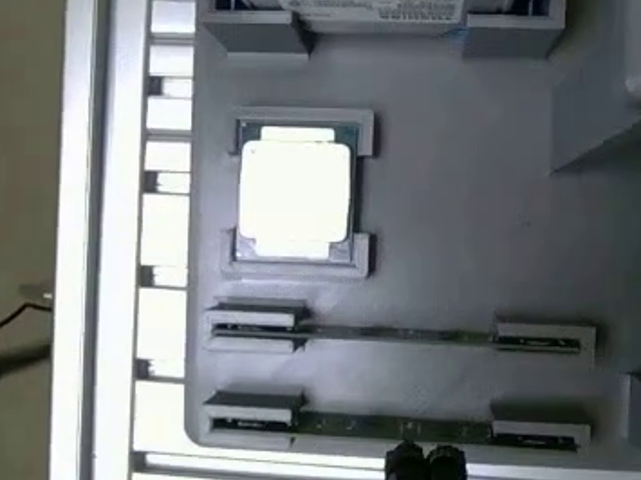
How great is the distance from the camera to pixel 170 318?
0.991ft

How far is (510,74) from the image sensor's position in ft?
0.900

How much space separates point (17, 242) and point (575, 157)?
114.3cm

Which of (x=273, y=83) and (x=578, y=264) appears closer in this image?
(x=578, y=264)

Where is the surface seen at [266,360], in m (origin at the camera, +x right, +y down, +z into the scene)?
(-0.021, 0.048, 0.286)

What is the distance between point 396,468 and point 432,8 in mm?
159

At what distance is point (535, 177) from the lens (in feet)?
0.891

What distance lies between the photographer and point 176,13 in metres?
0.305

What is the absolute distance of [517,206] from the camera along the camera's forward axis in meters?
0.272

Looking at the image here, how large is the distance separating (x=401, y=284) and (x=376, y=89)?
0.077 meters

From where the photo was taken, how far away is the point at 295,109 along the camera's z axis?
27.6 centimetres

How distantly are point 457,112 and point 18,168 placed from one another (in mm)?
1086

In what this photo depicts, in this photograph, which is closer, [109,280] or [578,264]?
[578,264]

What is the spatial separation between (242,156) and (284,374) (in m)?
0.088

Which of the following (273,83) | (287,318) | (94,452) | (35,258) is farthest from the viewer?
(35,258)

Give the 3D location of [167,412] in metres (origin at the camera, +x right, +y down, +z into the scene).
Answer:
(-0.065, 0.073, 0.302)

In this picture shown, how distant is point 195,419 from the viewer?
292 millimetres

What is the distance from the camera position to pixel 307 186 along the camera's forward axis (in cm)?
27.2

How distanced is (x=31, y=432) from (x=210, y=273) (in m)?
1.059

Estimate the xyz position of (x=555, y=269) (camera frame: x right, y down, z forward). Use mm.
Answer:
(91, 12, 270)

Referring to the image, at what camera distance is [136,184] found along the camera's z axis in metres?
0.306

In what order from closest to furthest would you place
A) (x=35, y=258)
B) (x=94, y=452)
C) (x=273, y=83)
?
(x=273, y=83), (x=94, y=452), (x=35, y=258)

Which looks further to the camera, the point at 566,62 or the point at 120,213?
the point at 120,213
